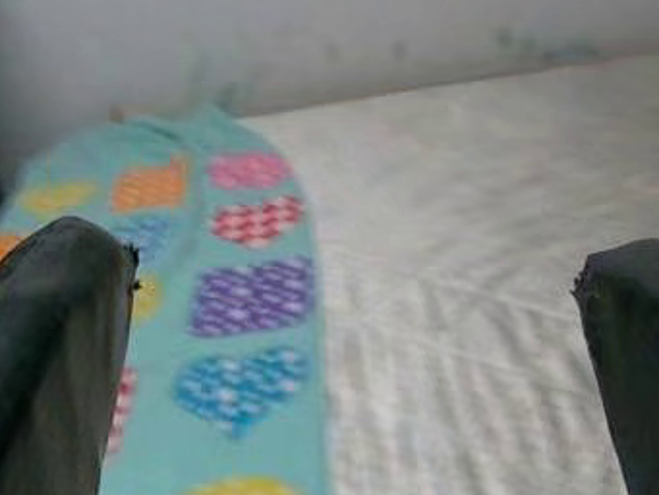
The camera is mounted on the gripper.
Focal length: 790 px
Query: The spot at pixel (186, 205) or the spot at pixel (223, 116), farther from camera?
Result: The spot at pixel (223, 116)
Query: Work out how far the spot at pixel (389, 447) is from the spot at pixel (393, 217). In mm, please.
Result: 403 millimetres
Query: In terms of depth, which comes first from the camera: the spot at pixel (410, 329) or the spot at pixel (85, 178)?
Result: The spot at pixel (410, 329)
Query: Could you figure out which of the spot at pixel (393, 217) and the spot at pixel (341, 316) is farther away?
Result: The spot at pixel (393, 217)
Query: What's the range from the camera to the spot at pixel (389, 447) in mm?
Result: 657 millimetres
